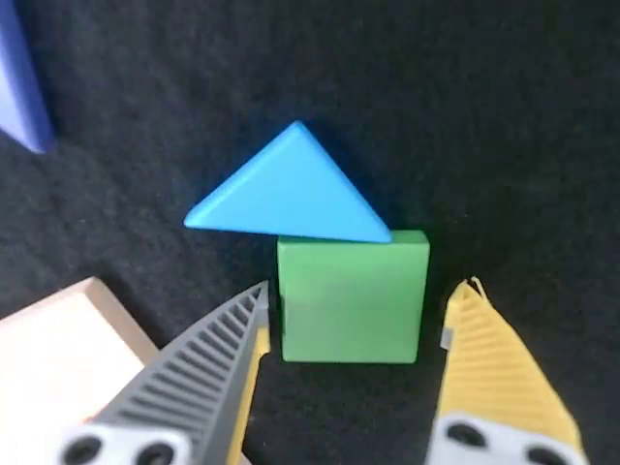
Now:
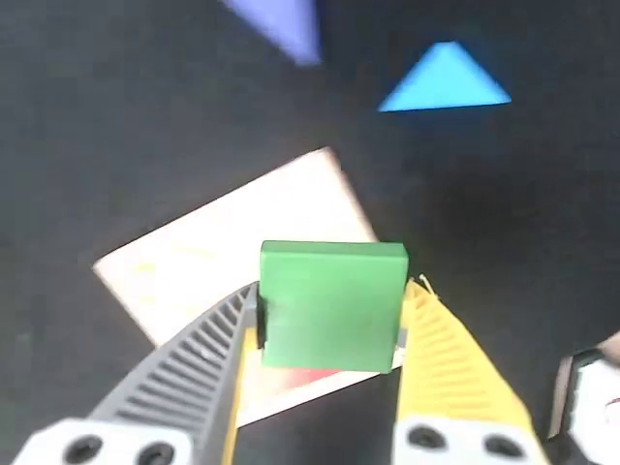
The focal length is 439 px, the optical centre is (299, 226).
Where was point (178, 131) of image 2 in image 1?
out of view
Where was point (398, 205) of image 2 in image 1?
hidden
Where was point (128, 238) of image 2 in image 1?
out of view
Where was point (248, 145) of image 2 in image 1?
out of view
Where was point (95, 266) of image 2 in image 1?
out of view
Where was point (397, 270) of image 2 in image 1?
moved
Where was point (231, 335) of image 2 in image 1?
on the gripper
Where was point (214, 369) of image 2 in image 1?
on the gripper
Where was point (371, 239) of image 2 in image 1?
hidden
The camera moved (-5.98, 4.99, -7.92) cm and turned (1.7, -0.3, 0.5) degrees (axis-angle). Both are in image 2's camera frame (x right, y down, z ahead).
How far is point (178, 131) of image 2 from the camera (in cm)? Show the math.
Same point in image 1: out of view, so can't triangulate
Depth ≈ 19.2 cm
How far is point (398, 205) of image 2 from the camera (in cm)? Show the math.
Same point in image 1: hidden, so can't triangulate
Depth ≈ 20.2 cm
